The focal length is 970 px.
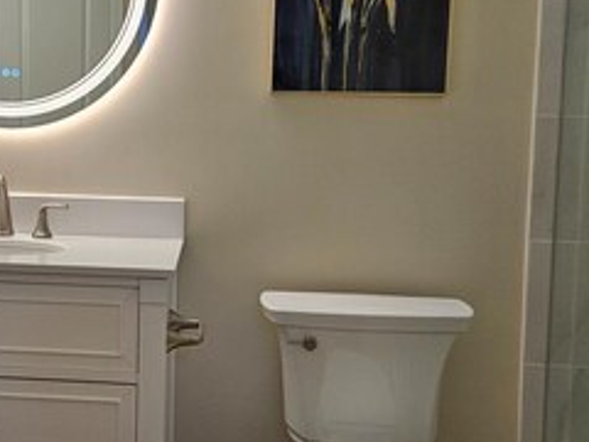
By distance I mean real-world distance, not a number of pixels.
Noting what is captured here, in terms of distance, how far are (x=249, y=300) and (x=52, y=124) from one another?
2.14 feet

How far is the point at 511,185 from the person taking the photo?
95.1 inches

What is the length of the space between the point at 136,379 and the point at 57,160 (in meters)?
0.72

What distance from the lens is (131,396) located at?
1.87 metres

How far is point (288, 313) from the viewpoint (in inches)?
85.7

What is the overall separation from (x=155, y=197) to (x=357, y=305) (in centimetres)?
54

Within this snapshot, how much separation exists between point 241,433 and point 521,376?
0.68 meters

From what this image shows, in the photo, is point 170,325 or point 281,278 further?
point 281,278

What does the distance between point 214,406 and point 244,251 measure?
396mm

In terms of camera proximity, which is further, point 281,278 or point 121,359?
point 281,278

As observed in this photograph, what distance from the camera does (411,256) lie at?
2.42 metres

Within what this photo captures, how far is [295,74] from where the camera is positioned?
2343mm

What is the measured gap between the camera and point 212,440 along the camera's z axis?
96.8 inches

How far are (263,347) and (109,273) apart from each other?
68 cm

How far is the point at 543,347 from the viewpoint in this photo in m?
2.44

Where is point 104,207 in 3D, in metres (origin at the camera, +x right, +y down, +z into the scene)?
(-0.46, -0.03, 2.34)

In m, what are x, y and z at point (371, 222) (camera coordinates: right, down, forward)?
(0.18, 0.00, 2.41)

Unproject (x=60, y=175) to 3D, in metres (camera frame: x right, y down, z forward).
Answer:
(-0.58, -0.11, 2.36)

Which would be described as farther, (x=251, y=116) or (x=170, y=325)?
(x=251, y=116)

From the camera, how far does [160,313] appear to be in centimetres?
187

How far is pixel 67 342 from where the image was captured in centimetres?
186
